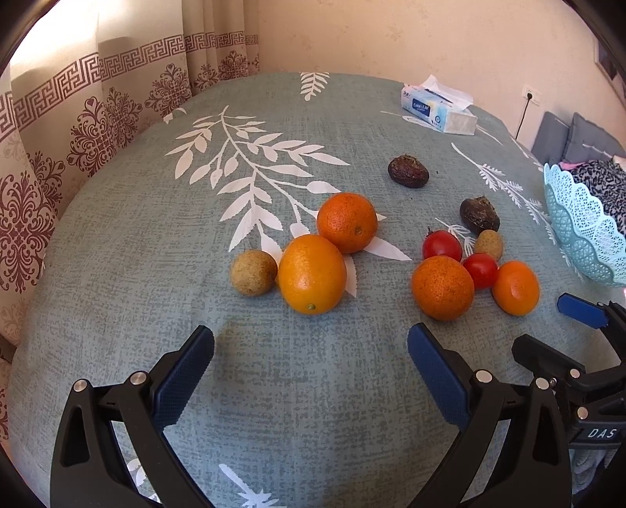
Operator: Out of the table at pixel (273, 410) and the small brown fruit at pixel (253, 272), which is closer in? Return JSON.
Robot: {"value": "table"}
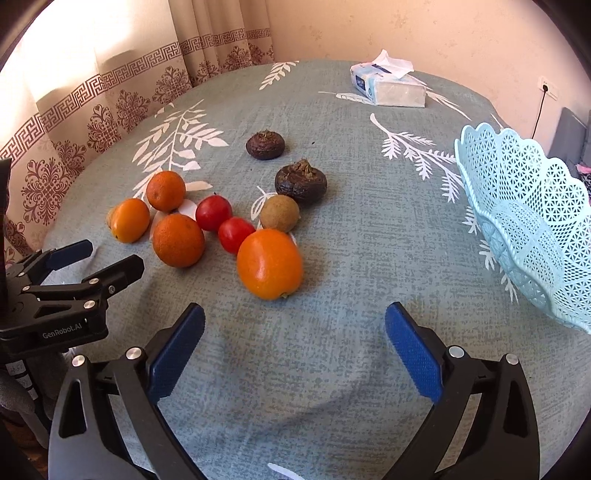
Operator: Out of the brown fruit at pixel (279, 213) and the tissue box at pixel (388, 86), which is closer in? Return JSON.
Robot: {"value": "brown fruit"}
